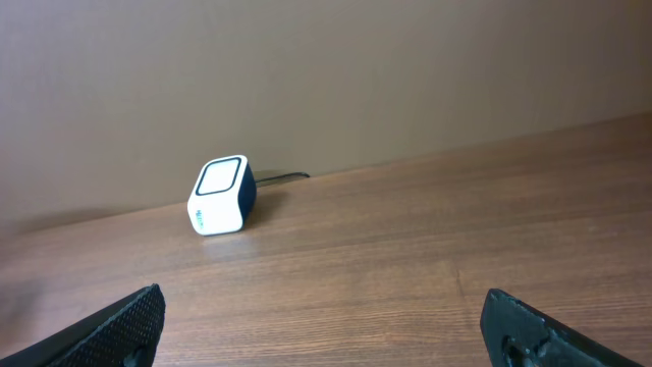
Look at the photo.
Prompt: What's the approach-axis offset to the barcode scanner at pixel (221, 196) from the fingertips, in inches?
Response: 15.1 in

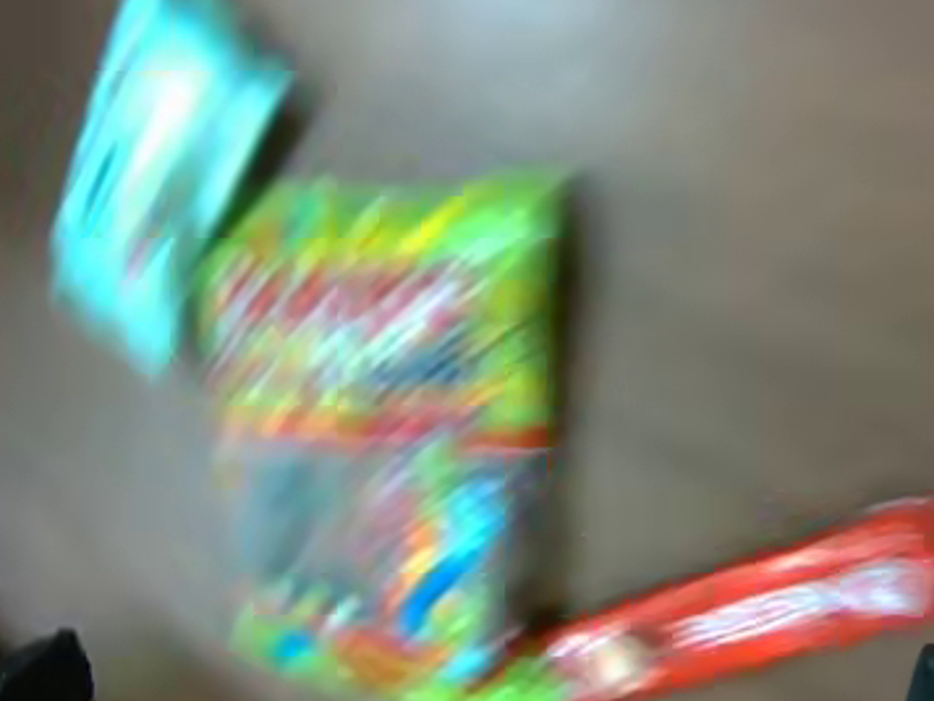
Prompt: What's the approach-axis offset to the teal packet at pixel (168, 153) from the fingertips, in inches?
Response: 9.0 in

